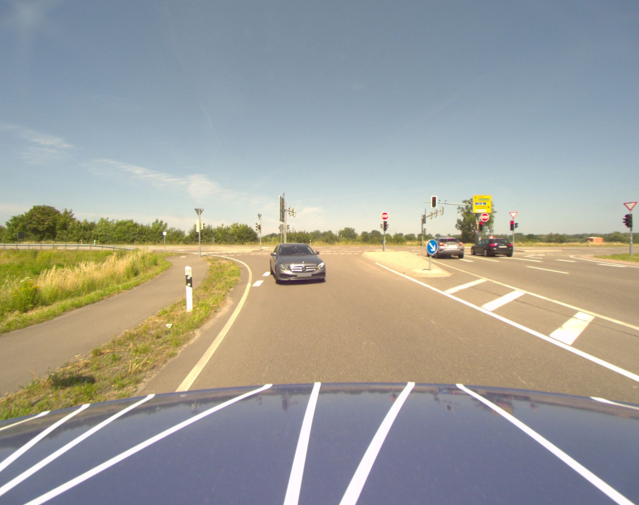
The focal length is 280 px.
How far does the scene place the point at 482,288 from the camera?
8.80 m

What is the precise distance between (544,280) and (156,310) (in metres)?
12.7

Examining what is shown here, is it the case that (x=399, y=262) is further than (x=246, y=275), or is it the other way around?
(x=399, y=262)

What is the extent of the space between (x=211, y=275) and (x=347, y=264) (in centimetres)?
812

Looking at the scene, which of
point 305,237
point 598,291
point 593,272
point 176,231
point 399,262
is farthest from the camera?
point 176,231

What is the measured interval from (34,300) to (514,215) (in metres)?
38.2

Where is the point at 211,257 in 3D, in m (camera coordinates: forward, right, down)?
(25.44, -10.00, 0.42)

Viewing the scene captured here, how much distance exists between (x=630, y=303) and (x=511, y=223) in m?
28.7

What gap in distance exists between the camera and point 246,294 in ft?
29.4

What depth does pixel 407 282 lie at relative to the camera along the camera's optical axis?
10.4m

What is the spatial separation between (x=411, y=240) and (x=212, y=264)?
4426 cm

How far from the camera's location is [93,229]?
63.1 meters

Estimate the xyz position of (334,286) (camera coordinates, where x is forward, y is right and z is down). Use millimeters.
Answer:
(10009, 548, 1221)

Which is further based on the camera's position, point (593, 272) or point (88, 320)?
point (593, 272)

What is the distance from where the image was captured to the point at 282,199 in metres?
33.4

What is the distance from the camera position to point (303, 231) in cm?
5882

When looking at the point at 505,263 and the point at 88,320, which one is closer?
the point at 88,320

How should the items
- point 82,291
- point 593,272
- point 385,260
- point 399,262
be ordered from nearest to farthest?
point 82,291, point 593,272, point 399,262, point 385,260

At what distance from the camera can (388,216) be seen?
31.7m

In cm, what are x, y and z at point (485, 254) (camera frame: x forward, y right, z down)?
(2070, 1233, 17)

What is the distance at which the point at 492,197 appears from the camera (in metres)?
30.8

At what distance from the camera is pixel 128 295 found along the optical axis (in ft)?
34.1

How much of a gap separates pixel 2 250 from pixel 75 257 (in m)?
14.7
